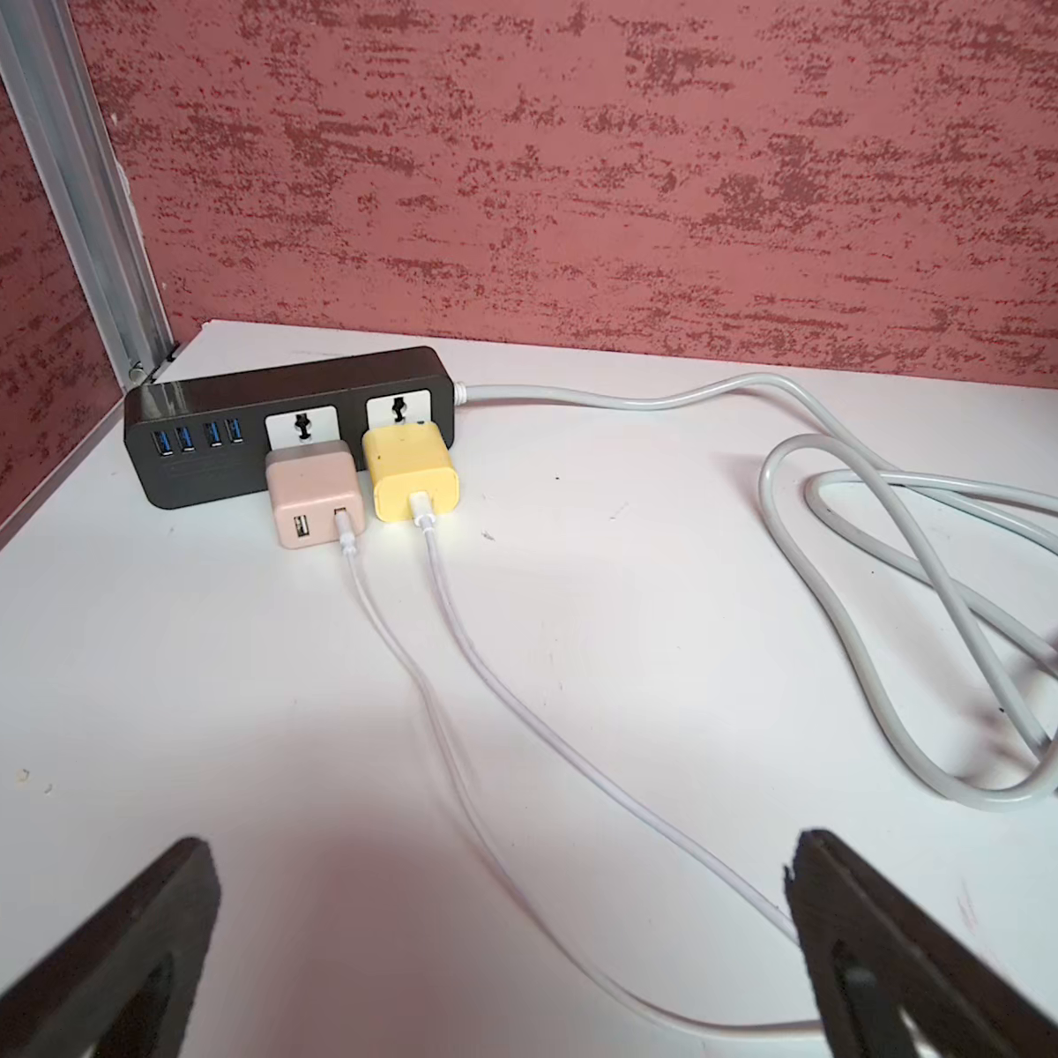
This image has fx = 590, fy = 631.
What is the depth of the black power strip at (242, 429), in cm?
28.0
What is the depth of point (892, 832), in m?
0.20
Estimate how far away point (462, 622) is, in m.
0.26
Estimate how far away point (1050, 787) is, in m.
0.21
